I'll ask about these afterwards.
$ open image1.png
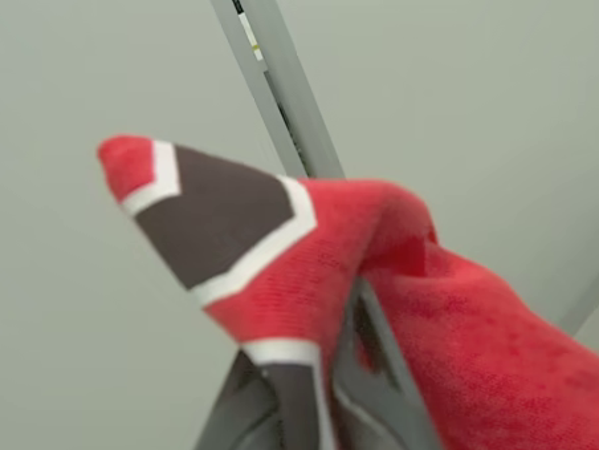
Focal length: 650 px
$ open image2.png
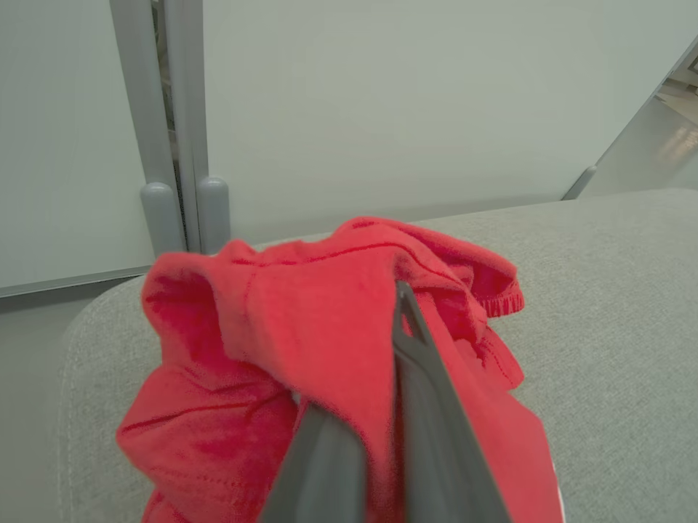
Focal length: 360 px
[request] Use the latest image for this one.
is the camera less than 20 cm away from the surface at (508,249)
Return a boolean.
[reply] False
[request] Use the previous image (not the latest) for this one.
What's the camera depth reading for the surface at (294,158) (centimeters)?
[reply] 78.3 cm, roughly.
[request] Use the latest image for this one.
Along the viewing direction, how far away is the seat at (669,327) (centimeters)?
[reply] Its depth is about 32.6 cm.
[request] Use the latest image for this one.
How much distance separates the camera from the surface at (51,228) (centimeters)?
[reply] Its depth is about 47.8 cm.
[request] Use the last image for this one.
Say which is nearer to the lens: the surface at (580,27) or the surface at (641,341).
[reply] The surface at (641,341) is closer.
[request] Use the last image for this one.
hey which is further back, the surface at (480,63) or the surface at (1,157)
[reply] The surface at (480,63), by depth.
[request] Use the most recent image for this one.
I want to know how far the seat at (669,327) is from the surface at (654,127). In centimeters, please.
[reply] Roughly 284.8 cm.
